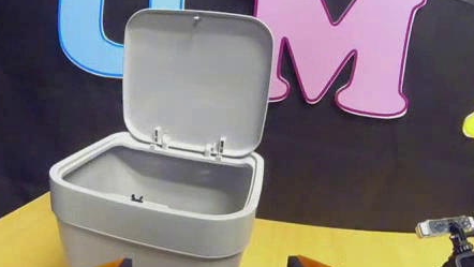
Would you mind estimating how wide the lid is (cm)? Tell me briefly. -> Somewhere near 19 cm.
